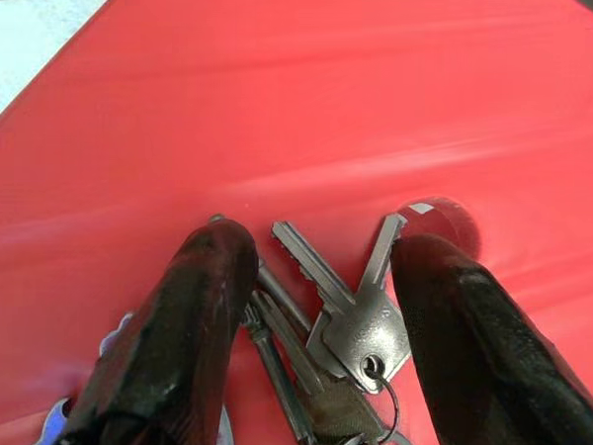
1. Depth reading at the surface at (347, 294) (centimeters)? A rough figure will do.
11
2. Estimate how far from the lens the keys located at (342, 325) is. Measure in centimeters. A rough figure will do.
10
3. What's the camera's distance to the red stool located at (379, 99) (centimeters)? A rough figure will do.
14
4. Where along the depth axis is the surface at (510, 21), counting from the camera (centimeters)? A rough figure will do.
16
